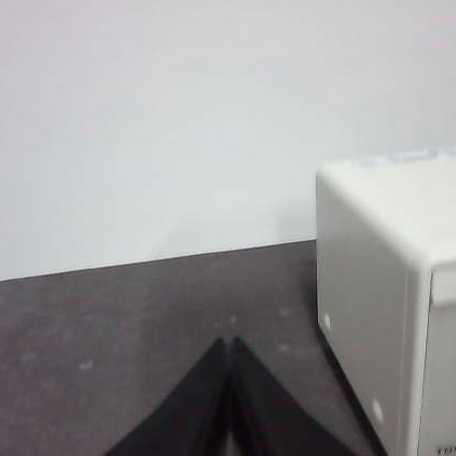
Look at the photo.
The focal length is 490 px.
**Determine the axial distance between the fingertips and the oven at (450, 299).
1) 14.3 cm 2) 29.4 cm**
1) 14.3 cm

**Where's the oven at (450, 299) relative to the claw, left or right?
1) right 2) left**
1) right

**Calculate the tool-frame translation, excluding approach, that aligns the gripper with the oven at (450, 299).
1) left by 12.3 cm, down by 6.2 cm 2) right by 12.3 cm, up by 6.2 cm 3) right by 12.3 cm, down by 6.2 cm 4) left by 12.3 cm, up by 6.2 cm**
3) right by 12.3 cm, down by 6.2 cm

